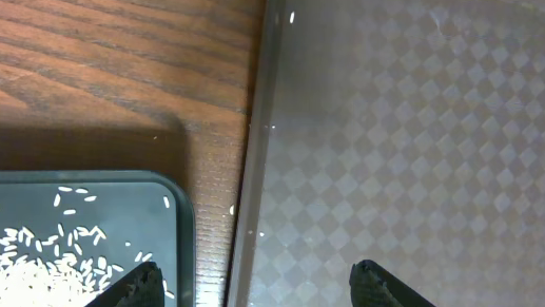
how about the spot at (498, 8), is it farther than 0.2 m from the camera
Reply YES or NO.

YES

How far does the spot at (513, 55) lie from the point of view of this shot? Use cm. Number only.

25.9

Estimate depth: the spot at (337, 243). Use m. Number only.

0.226

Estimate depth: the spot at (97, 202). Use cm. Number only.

18.9

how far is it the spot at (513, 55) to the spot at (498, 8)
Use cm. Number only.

3.6

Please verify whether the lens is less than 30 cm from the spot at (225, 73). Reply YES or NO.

YES

